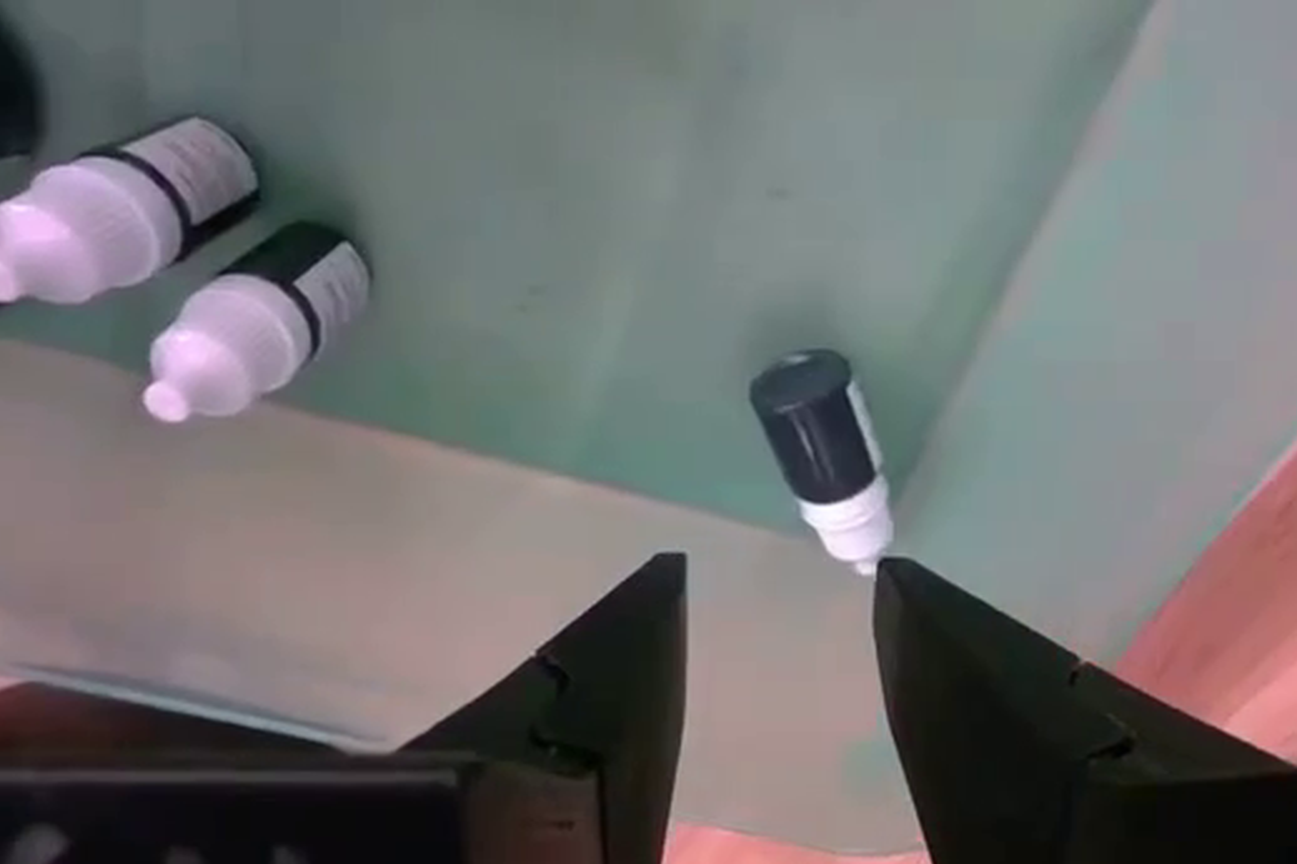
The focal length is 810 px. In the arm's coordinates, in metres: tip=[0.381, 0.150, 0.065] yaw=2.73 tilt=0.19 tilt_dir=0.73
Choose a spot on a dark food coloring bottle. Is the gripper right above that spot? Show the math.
Dark food coloring bottle: at (807, 401)
Spot straight below the gripper: (797, 453)
Error right in the image ≈ 0.002 m
Error up in the image ≈ 0.011 m
Image right, in the arm's axes = (cos(yaw), sin(yaw)) = (cos(2.73), sin(2.73)) = (-0.916, 0.400)
Image up, in the arm's axes = (-sin(yaw), cos(yaw)) = (-0.400, -0.916)
Move = error right · image right + error up · image up = 0.002 · (-0.916, 0.400) + 0.011 · (-0.400, -0.916) = (-0.006, -0.009) m
Goal = tip + move = (0.381, 0.150) + (-0.006, -0.009) = (0.375, 0.141) m
Distance to move = √((-0.006)² + (-0.009)²) = 0.011 m
Lined up (within 0.02 m)? 0.011 < 0.02, so yes
